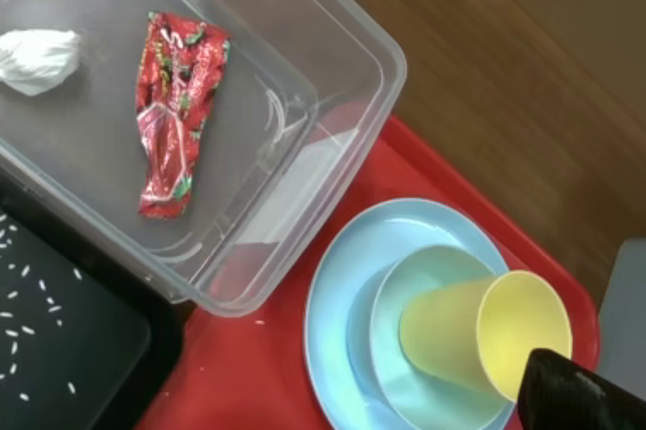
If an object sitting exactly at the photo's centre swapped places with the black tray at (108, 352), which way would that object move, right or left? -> Left
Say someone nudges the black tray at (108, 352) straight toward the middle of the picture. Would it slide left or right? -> Right
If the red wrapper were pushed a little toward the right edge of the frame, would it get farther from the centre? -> No
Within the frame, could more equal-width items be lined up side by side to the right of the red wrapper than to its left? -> Yes
